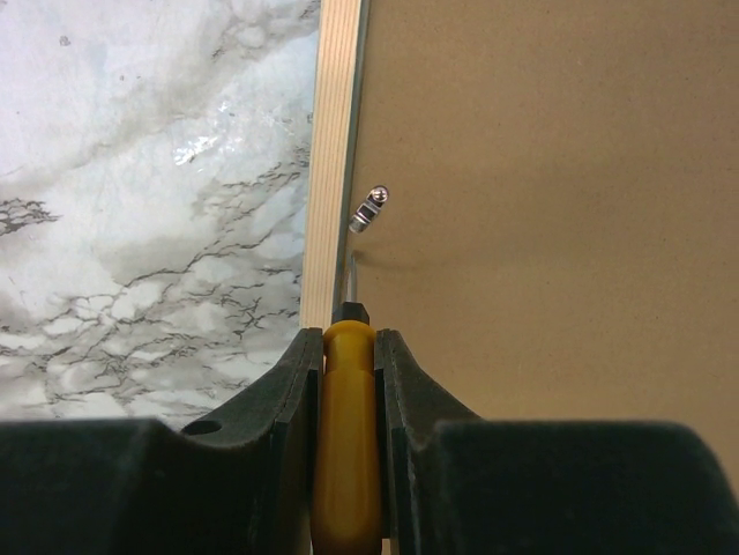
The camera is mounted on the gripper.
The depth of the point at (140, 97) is 20.0 centimetres.
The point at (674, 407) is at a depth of 21.7 centimetres.
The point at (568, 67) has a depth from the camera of 17.5 centimetres.
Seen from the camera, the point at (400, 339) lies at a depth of 12.8 centimetres.
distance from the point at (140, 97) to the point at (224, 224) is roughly 6.6 centimetres
